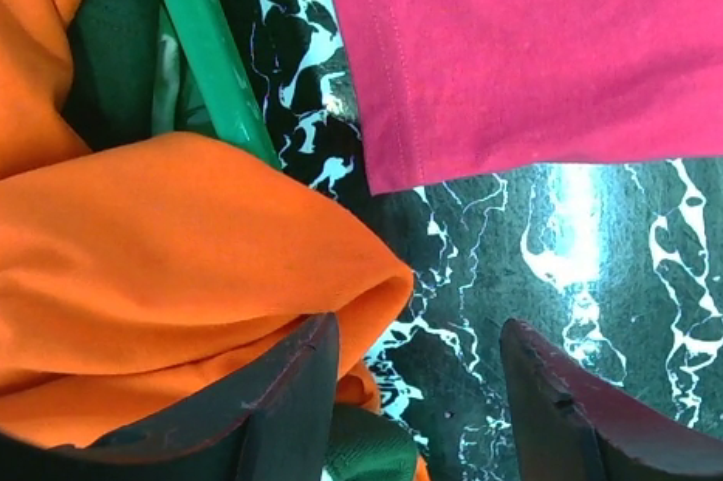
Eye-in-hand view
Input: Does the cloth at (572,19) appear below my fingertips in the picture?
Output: no
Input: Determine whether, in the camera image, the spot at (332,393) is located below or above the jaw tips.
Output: below
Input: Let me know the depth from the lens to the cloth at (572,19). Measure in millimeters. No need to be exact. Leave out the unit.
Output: 226
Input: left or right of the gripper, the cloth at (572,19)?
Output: right
